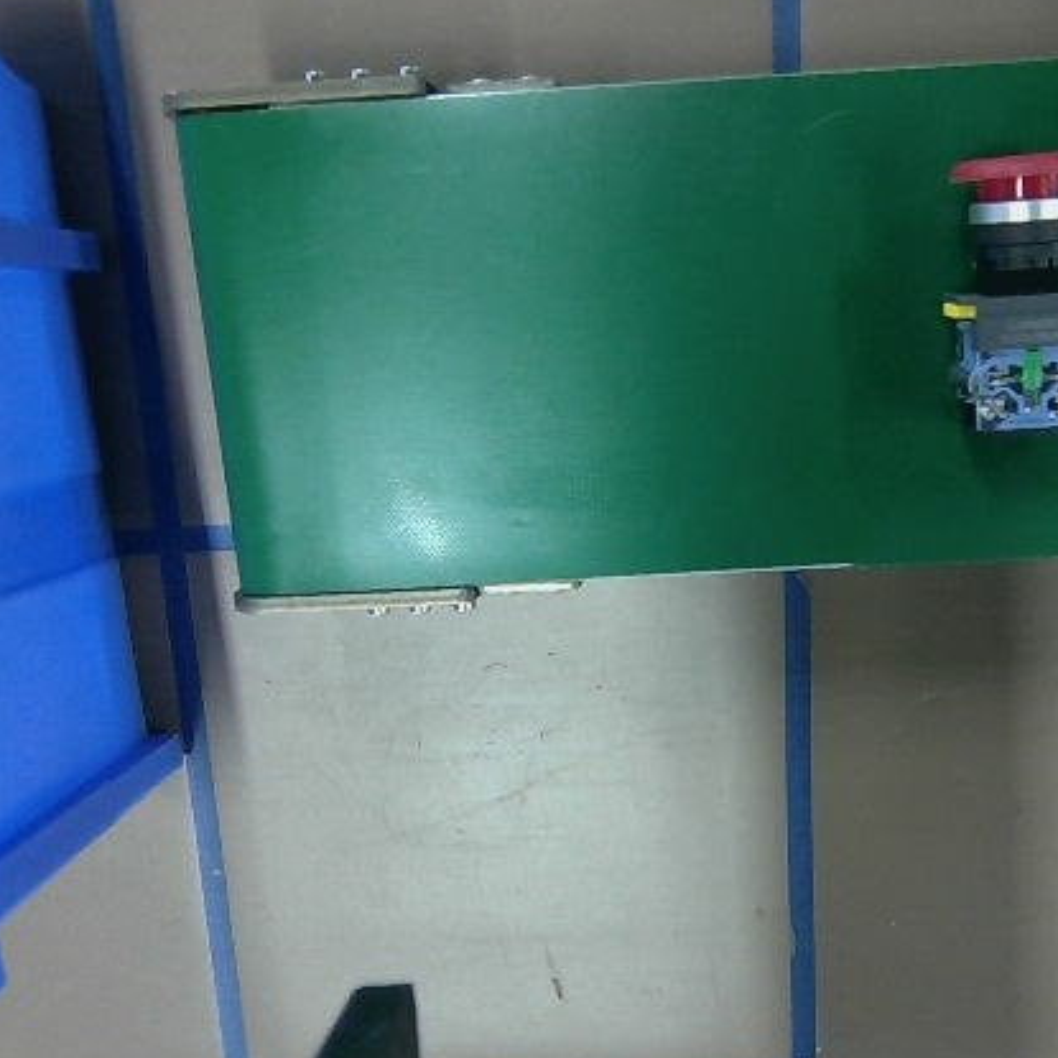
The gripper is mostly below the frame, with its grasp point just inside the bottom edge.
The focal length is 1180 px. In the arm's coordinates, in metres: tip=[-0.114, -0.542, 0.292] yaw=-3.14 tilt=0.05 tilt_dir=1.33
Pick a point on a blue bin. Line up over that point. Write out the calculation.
Blue bin: pixel (14, 745)
Where the gripper would land: (745, 605)
Error right in the picture ≈ -0.234 m
Error up in the picture ≈ -0.025 m
Picture right, in the arm's axes = (cos(yaw), sin(yaw)) = (cos(-3.14), sin(-3.14)) = (-1.000, -0.002)
Picture up, in the arm's axes = (-sin(yaw), cos(yaw)) = (0.002, -1.000)
Move = error right × picture right + error up × picture up = -0.234 × (-1.000, -0.002) + (-0.025) × (0.002, -1.000) = (0.234, 0.025) m
Target = tip + move = (-0.114, -0.542) + (0.234, 0.025) = (0.120, -0.517) m
Length of the move = √(0.234² + 0.025²) = 0.235 m
Lined up before moving (within 0.02 m)? 0.235 ≥ 0.02, so no
